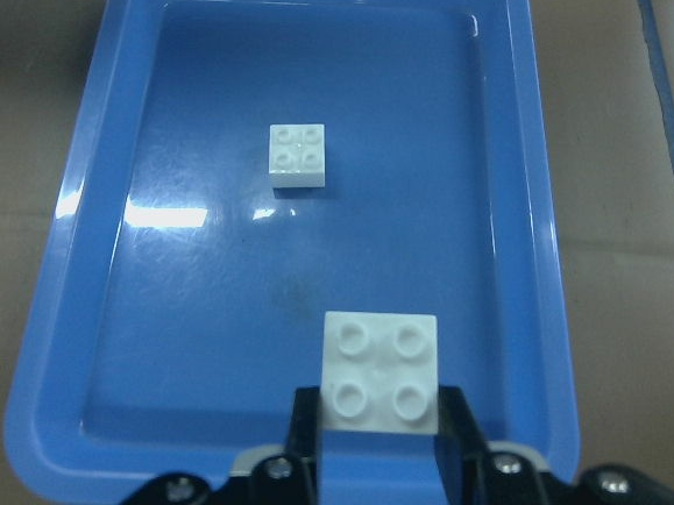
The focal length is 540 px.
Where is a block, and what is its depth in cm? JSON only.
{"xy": [380, 370], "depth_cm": 14.7}
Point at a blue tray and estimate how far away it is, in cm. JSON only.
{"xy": [191, 281], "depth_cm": 30.1}
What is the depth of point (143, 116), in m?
0.341
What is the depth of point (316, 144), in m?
0.311
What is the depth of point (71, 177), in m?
0.292
